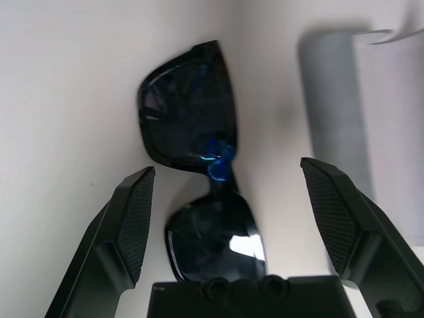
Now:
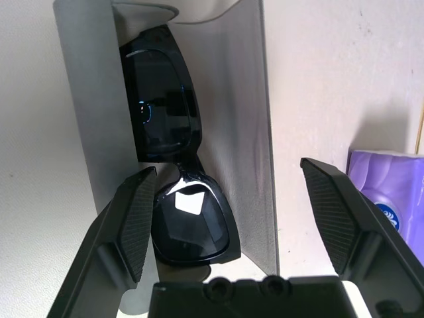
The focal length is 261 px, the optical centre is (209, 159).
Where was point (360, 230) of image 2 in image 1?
on the gripper
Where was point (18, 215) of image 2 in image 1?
[274, 204]
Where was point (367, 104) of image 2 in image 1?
out of view
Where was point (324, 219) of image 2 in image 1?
on the gripper
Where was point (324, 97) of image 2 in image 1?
out of view
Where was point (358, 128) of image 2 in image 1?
out of view
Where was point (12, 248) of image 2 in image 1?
[269, 229]
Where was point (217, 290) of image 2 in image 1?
on the gripper
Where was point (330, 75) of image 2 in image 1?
out of view
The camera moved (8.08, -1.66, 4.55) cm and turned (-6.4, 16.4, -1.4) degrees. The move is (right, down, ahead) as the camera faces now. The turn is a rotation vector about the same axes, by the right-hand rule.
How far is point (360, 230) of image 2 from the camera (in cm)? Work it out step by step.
Match in image 1: it moves with the camera, so can't triangulate
Depth ≈ 7.6 cm
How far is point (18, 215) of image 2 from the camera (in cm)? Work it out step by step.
Match in image 1: (274, 204)
Lens distortion: small
Corrected for the turn = (274, 204) rotated by (6.4, -16.4, 1.4) degrees = (197, 174)
Parallax in x = 197 − 18 = 179 px
Pixels from centre = 197 − 209 = -12 px
Depth = (focal length × move right − pixels from centre × move ahead) / parallax = (261 × 8.08 − (-12) × 4.55) / 179 = (2108.88 − (-54.6)) / 179 = 2163.48 / 179 = 12.1 cm
